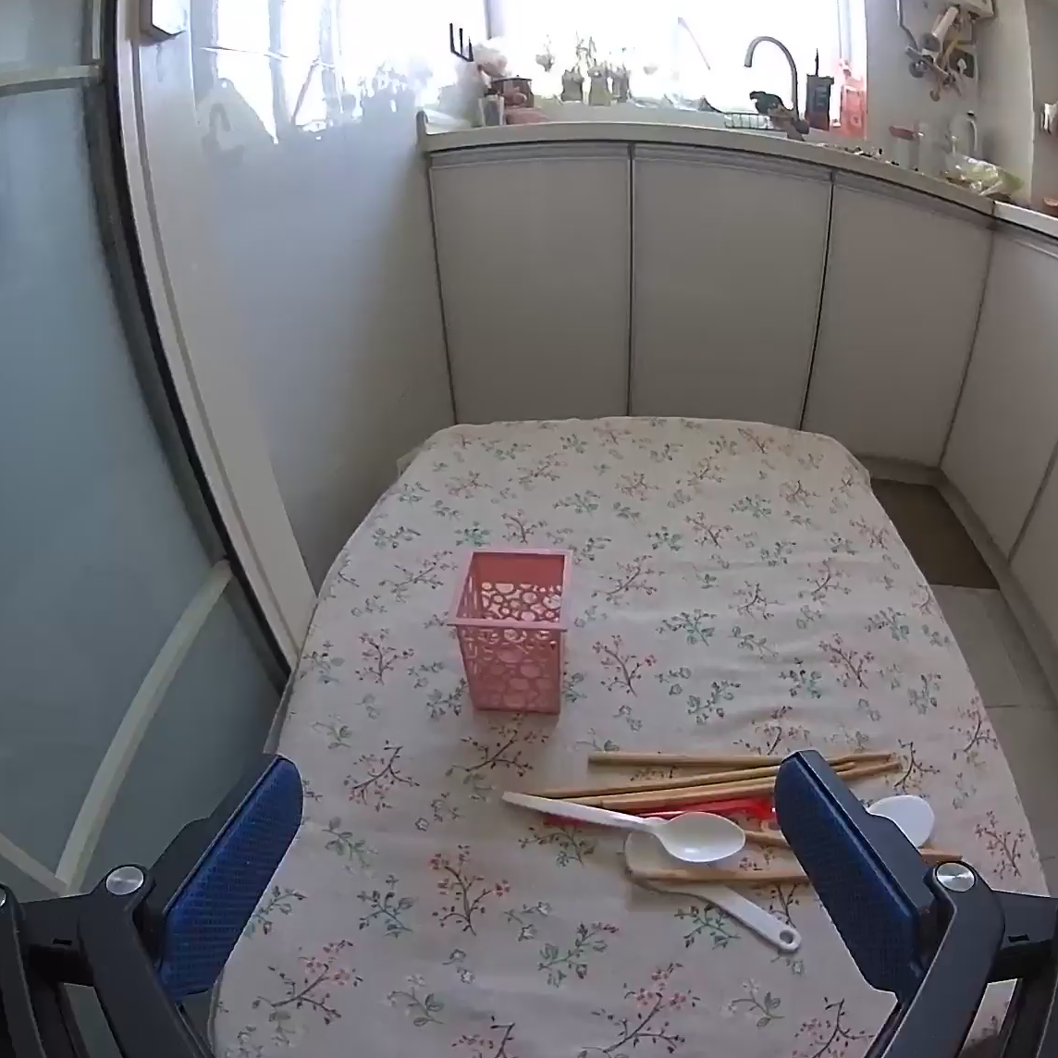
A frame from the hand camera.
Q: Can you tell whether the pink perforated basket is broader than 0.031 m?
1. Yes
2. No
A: 1
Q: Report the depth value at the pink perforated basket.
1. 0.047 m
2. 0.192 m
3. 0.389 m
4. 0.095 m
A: 3
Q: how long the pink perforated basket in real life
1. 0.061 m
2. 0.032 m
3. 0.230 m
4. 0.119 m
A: 4
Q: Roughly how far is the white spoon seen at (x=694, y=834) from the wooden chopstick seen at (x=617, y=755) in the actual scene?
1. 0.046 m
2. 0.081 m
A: 2
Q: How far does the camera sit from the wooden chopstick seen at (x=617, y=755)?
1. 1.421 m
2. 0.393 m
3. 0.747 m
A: 2
